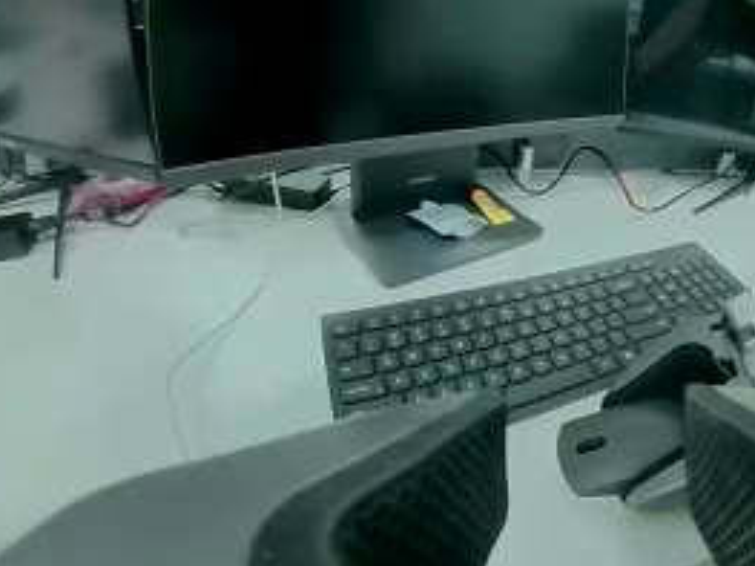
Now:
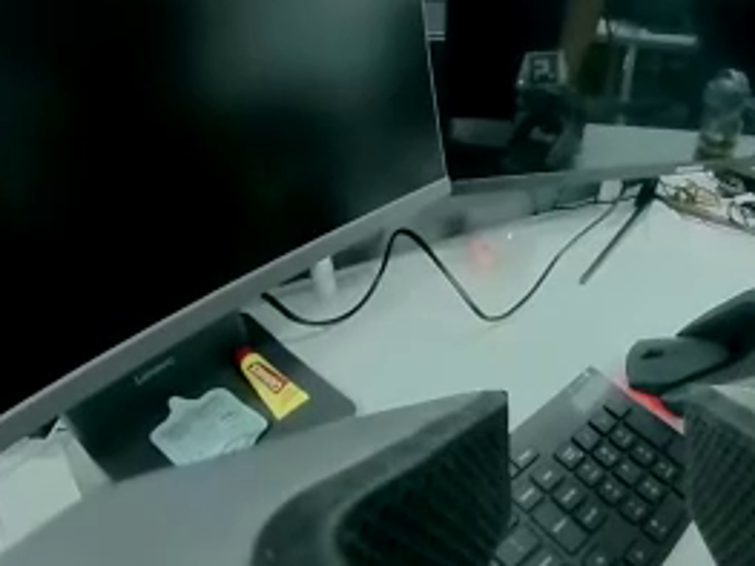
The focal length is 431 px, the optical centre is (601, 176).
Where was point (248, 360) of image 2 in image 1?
[477, 193]
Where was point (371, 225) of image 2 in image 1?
[582, 125]
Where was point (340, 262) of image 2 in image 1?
[535, 163]
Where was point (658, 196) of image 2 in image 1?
out of view
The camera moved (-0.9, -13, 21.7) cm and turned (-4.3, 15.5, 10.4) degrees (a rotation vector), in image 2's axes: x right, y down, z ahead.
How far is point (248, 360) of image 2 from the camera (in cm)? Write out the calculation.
Match in image 1: (477, 193)
Lens distortion: too large to triangulate
Depth by eye: about 28.6 cm
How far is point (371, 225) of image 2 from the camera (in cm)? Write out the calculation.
Match in image 1: (582, 125)
Lens distortion: too large to triangulate
Depth by eye: about 31.9 cm
